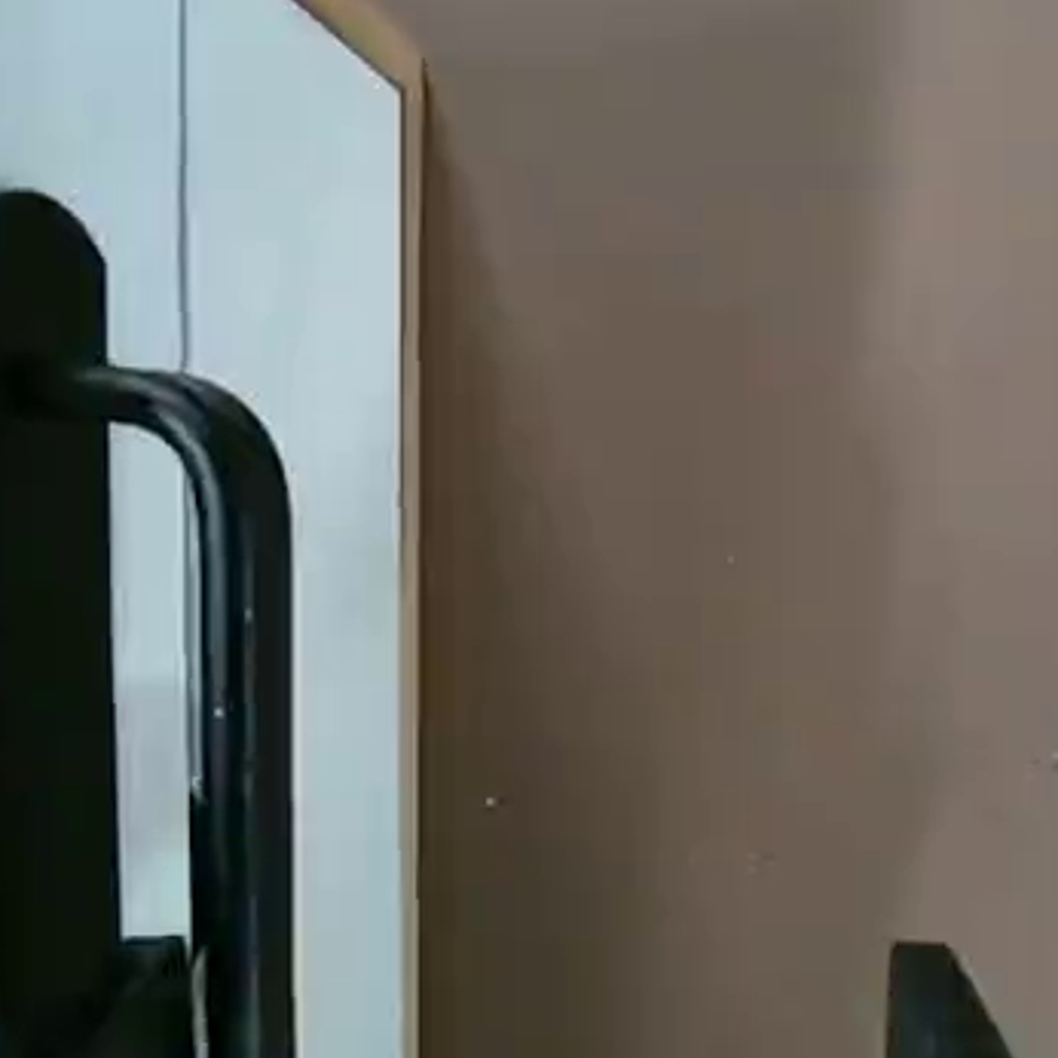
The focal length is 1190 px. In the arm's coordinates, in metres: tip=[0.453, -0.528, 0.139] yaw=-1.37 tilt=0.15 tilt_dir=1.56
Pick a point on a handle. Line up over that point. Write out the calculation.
Handle: at (25, 389)
Where the gripper would land: (671, 724)
Error right in the image ≈ -0.057 m
Error up in the image ≈ 0.074 m
Image right, in the arm's axes = (cos(yaw), sin(yaw)) = (cos(-1.37), sin(-1.37)) = (0.199, -0.980)
Image up, in the arm's axes = (-sin(yaw), cos(yaw)) = (0.980, 0.199)
Move = error right × image right + error up × image up = -0.057 × (0.199, -0.980) + 0.074 × (0.980, 0.199) = (0.061, 0.071) m
Goal = tip + move = (0.453, -0.528) + (0.061, 0.071) = (0.514, -0.457) m
Length of the move = √(0.061² + 0.071²) = 0.094 m
Lined up before moving (within 0.02 m)? 0.094 ≥ 0.02, so no
